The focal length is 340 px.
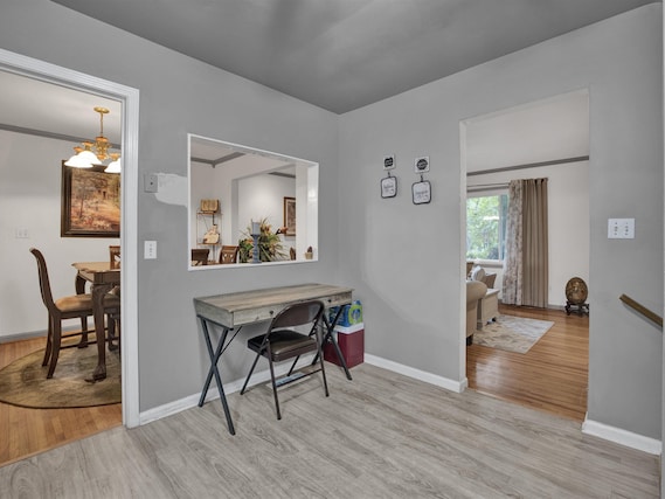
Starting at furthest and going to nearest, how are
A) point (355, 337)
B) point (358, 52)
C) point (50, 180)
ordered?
point (50, 180), point (355, 337), point (358, 52)

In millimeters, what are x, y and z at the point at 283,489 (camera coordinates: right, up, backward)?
(-235, -1159, -1658)

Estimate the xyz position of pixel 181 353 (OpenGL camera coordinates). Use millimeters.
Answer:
(-1052, -728, -2430)

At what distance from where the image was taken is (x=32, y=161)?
13.4 feet

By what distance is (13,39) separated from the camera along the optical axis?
1811 millimetres

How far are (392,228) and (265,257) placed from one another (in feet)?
3.88

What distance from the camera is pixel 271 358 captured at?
2284 mm

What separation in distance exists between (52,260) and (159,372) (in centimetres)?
300

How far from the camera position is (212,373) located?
7.97 ft

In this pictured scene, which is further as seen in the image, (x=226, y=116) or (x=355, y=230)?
(x=355, y=230)

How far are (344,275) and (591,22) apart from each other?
8.72 ft

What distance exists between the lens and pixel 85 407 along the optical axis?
2.51 meters

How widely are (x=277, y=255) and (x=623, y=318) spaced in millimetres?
2703

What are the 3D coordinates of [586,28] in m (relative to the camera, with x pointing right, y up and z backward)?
(1.55, 1.35, -2.02)

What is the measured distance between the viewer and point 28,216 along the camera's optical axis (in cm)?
407

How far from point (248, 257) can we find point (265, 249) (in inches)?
6.9

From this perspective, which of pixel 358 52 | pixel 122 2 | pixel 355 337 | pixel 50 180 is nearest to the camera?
pixel 122 2

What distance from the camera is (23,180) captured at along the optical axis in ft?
13.2

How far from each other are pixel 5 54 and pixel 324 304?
224cm

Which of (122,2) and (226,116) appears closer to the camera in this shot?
(122,2)

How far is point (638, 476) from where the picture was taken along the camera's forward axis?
1.66 meters

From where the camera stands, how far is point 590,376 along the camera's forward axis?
2057 mm

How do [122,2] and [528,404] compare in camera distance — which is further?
[528,404]
